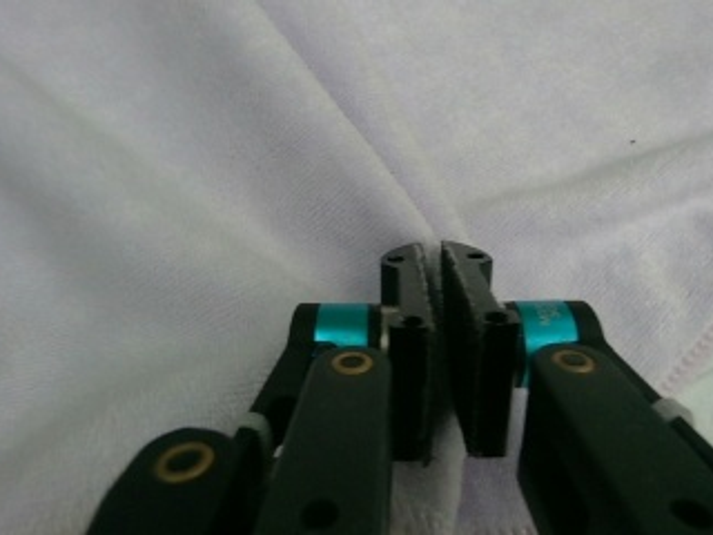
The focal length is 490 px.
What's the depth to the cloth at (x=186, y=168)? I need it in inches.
5.1 in
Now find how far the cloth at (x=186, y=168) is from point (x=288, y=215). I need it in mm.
31 mm
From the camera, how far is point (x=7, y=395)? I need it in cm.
10.0 cm
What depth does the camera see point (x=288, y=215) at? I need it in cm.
12.3 cm
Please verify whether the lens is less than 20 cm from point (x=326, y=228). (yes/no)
yes
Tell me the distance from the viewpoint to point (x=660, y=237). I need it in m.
0.131 m
